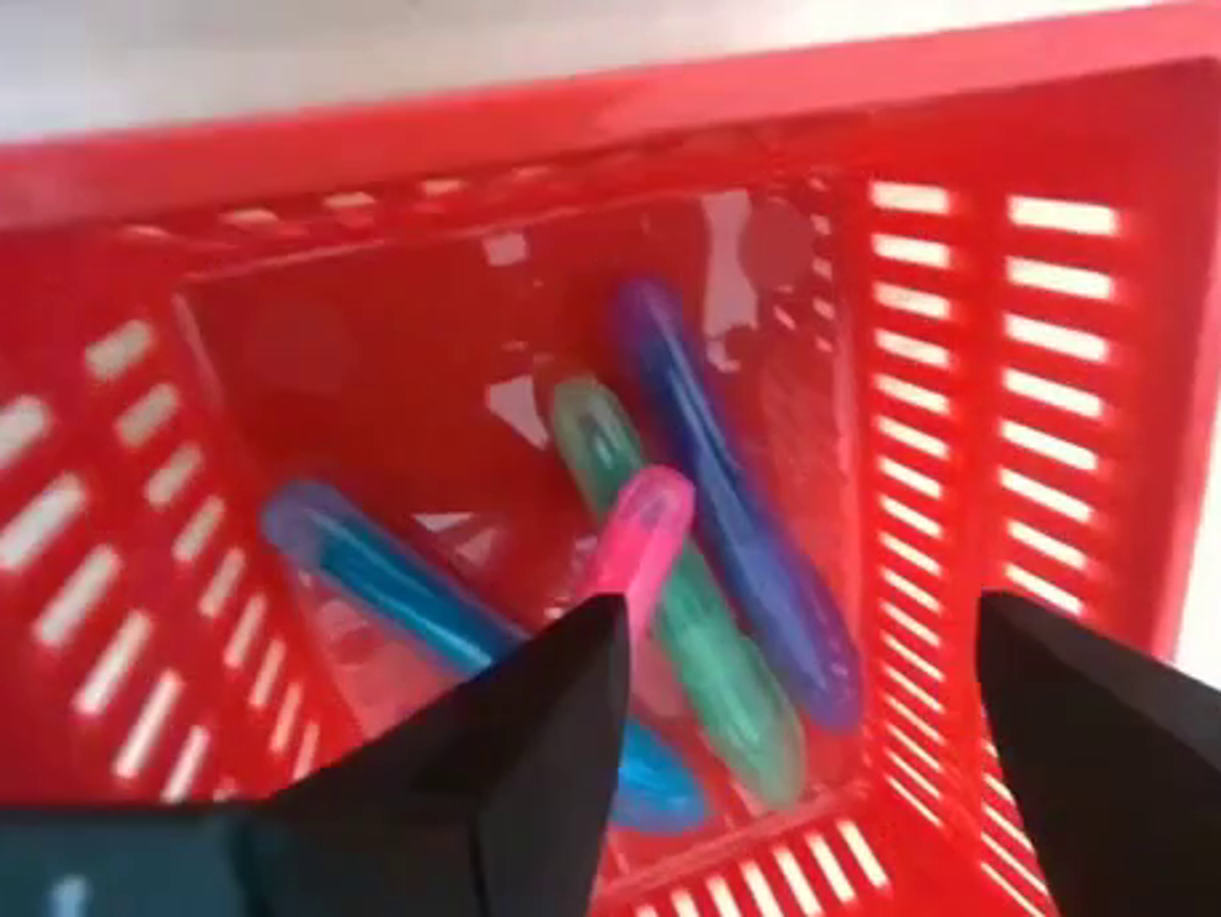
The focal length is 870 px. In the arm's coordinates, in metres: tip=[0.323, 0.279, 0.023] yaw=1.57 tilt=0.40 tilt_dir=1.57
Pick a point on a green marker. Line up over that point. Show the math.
Green marker: at (683, 627)
Spot straight below the gripper: (736, 562)
Offset right in the picture ≈ -0.010 m
Offset up in the picture ≈ -0.007 m
Picture right, in the arm's axes = (cos(yaw), sin(yaw)) = (cos(1.57), sin(1.57)) = (0.001, 1.000)
Picture up, in the arm's axes = (-sin(yaw), cos(yaw)) = (-1.000, 0.001)
Move = offset right × picture right + offset up × picture up = -0.010 × (0.001, 1.000) + (-0.007) × (-1.000, 0.001) = (0.007, -0.010) m
Goal = tip + move = (0.323, 0.279) + (0.007, -0.010) = (0.330, 0.269) m
Distance to move = √(0.007² + (-0.010)²) = 0.012 m
Already lined up (within 0.02 m)? 0.012 < 0.02, so yes
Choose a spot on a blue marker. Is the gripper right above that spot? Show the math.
Blue marker: at (406, 627)
Spot straight below the gripper: (736, 562)
Offset right in the picture ≈ -0.048 m
Offset up in the picture ≈ -0.002 m
Picture right, in the arm's axes = (cos(yaw), sin(yaw)) = (cos(1.57), sin(1.57)) = (0.001, 1.000)
Picture up, in the arm's axes = (-sin(yaw), cos(yaw)) = (-1.000, 0.001)
Move = offset right × picture right + offset up × picture up = -0.048 × (0.001, 1.000) + (-0.002) × (-1.000, 0.001) = (0.002, -0.048) m
Goal = tip + move = (0.323, 0.279) + (0.002, -0.048) = (0.325, 0.231) m
Distance to move = √(0.002² + (-0.048)²) = 0.048 m
Lined up (within 0.02 m)? 0.048 ≥ 0.02, so no
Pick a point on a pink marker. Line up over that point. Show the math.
Pink marker: at (646, 534)
Spot straight below the gripper: (736, 562)
Offset right in the picture ≈ -0.017 m
Offset up in the picture ≈ 0.011 m
Picture right, in the arm's axes = (cos(yaw), sin(yaw)) = (cos(1.57), sin(1.57)) = (0.001, 1.000)
Picture up, in the arm's axes = (-sin(yaw), cos(yaw)) = (-1.000, 0.001)
Move = offset right × picture right + offset up × picture up = -0.017 × (0.001, 1.000) + 0.011 × (-1.000, 0.001) = (-0.011, -0.017) m
Goal = tip + move = (0.323, 0.279) + (-0.011, -0.017) = (0.312, 0.262) m
Distance to move = √((-0.011)² + (-0.017)²) = 0.02025 m
Already lined up (within 0.02 m)? 0.02025 ≥ 0.02, so no
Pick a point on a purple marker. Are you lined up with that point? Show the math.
Purple marker: at (726, 494)
Spot straight below the gripper: (736, 562)
Offset right in the picture ≈ -0.002 m
Offset up in the picture ≈ 0.011 m
Picture right, in the arm's axes = (cos(yaw), sin(yaw)) = (cos(1.57), sin(1.57)) = (0.001, 1.000)
Picture up, in the arm's axes = (-sin(yaw), cos(yaw)) = (-1.000, 0.001)
Move = offset right × picture right + offset up × picture up = -0.002 × (0.001, 1.000) + 0.011 × (-1.000, 0.001) = (-0.011, -0.002) m
Goal = tip + move = (0.323, 0.279) + (-0.011, -0.002) = (0.312, 0.277) m
Distance to move = √((-0.011)² + (-0.002)²) = 0.011 m
Lined up (within 0.02 m)? 0.011 < 0.02, so yes
